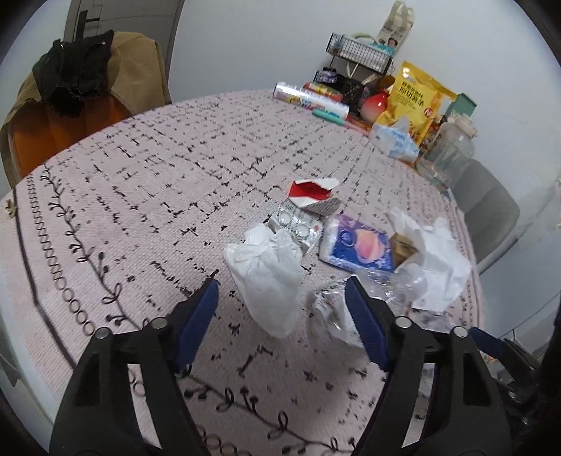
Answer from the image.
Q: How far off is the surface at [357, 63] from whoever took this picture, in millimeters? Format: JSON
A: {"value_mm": 629}
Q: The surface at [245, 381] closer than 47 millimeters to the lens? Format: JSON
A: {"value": false}
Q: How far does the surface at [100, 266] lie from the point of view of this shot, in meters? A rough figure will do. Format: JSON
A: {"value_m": 0.12}
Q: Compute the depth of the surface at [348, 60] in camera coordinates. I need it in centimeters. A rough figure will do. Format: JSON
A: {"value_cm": 66}
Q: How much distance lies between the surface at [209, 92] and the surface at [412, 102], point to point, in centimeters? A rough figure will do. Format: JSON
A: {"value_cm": 122}
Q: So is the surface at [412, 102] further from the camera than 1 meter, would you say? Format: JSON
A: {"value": false}
